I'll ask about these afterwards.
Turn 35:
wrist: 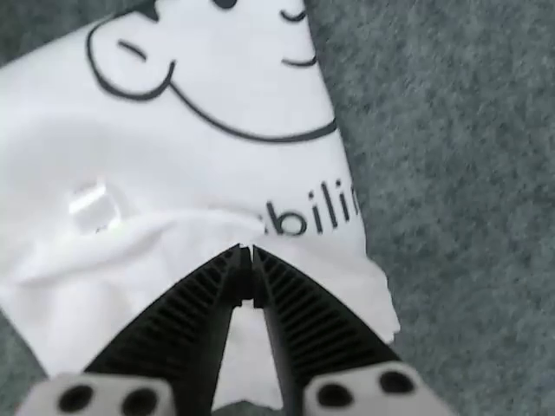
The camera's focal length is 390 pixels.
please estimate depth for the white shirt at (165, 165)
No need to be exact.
6 in

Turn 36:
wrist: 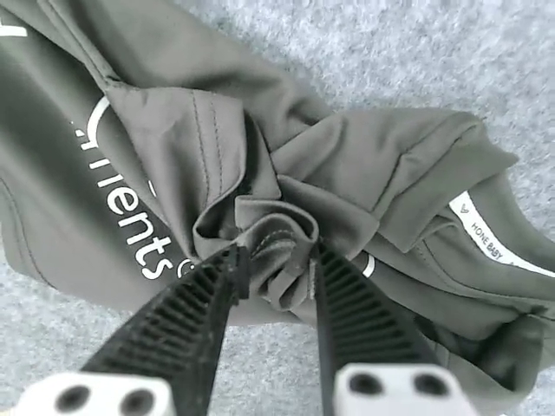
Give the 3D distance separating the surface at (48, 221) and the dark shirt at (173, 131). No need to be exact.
3 in

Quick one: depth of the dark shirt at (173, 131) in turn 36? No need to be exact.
5 in

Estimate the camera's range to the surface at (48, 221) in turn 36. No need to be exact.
7 in

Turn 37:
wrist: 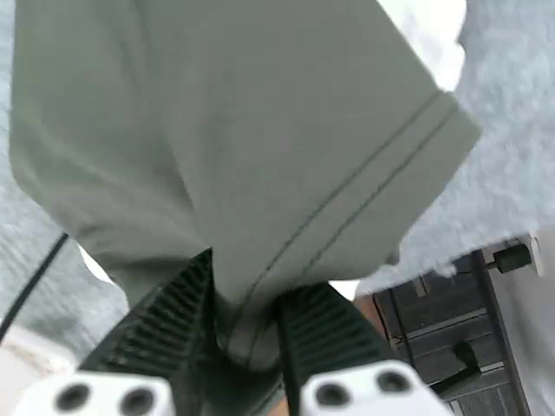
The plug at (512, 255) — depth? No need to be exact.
28 in

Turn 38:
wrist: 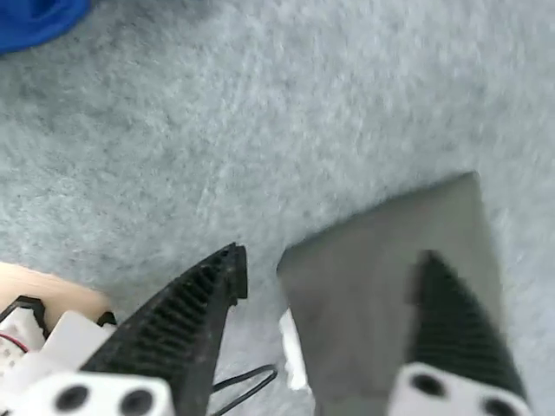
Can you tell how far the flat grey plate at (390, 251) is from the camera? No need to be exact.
10 in

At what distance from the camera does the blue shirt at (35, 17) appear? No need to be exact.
8 in

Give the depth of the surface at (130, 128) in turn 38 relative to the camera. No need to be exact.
9 in

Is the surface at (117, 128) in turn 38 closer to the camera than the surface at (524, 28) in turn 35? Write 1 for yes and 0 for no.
0

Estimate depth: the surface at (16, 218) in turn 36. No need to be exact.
7 in

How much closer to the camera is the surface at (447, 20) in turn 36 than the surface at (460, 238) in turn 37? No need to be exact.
3 in

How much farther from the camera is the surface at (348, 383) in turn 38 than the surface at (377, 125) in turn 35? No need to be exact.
4 in

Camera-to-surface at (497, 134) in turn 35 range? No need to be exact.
7 in

